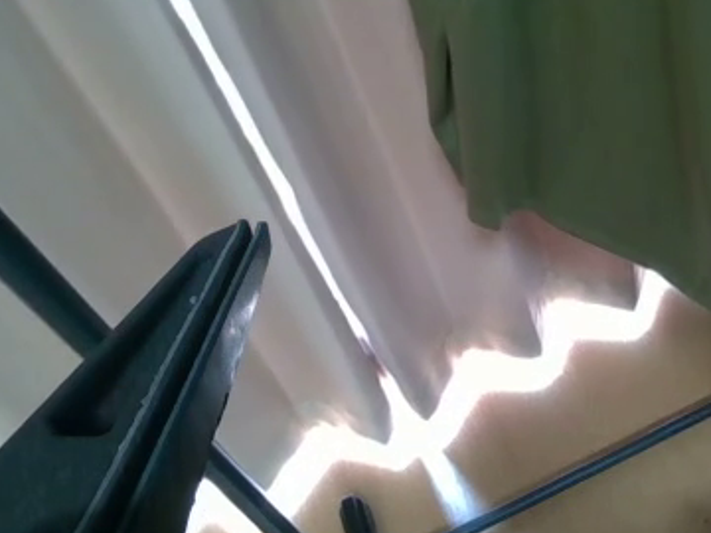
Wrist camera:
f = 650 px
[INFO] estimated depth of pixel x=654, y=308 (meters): 0.907
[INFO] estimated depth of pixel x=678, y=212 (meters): 0.443
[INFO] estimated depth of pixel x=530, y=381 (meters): 0.885
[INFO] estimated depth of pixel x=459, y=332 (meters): 0.769
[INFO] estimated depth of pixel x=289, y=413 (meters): 0.794
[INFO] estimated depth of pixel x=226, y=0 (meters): 0.481
